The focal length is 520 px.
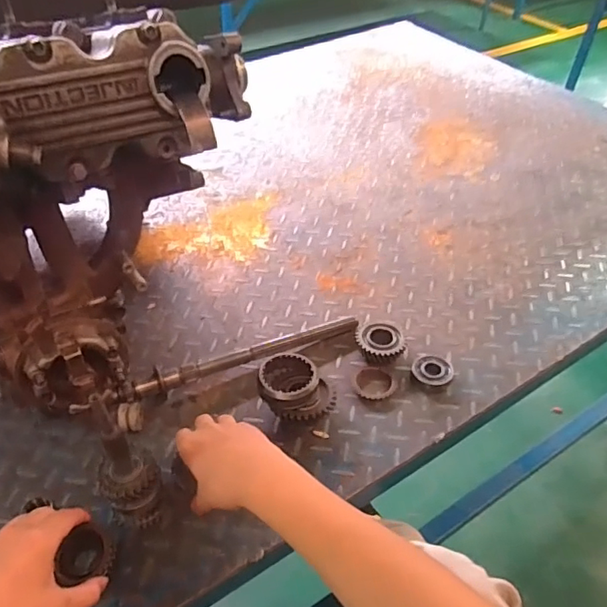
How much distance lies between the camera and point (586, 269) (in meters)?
0.819

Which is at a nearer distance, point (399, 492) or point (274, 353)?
point (274, 353)

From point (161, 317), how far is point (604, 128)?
0.960m

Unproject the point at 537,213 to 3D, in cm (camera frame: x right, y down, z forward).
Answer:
(38.9, -13.8, 92.0)

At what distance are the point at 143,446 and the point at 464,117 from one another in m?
0.974

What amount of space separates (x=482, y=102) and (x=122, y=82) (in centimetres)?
96.2

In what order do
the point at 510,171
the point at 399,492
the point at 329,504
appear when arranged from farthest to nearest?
the point at 399,492
the point at 510,171
the point at 329,504

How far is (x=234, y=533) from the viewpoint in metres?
0.489

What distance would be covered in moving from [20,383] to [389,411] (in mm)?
405

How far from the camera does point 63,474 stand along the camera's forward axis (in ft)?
1.761

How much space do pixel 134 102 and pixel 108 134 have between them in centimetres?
3.5

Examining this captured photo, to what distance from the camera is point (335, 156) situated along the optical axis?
1072mm

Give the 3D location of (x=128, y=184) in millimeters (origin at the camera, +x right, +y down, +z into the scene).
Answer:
(-197, -125, 614)

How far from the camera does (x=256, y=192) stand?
99.0 centimetres

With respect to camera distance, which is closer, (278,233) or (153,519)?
(153,519)

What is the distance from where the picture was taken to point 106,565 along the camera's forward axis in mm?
424

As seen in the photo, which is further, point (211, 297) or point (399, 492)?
point (399, 492)

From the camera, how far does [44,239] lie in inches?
23.63

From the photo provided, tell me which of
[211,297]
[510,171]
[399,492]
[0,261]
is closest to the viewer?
[0,261]

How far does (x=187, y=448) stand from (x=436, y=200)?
2.217 ft

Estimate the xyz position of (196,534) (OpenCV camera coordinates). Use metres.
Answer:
(-0.107, 0.232, 0.488)

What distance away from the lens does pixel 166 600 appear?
0.437 m

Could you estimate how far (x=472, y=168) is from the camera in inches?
41.31
